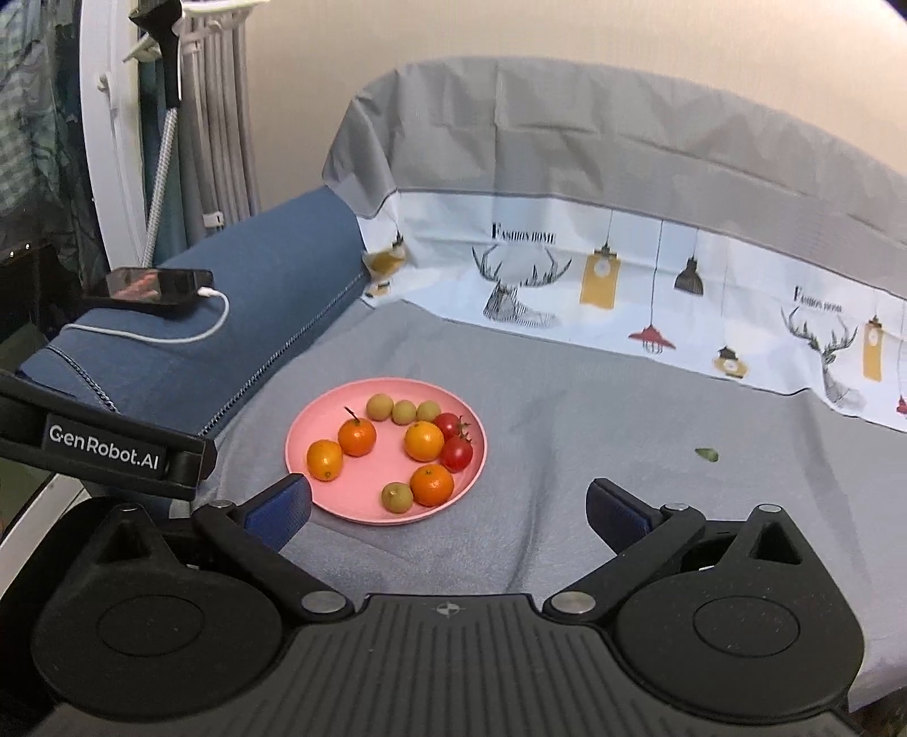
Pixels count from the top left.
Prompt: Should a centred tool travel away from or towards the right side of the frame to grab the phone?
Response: Away from

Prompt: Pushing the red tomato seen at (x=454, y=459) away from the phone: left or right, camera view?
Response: Right

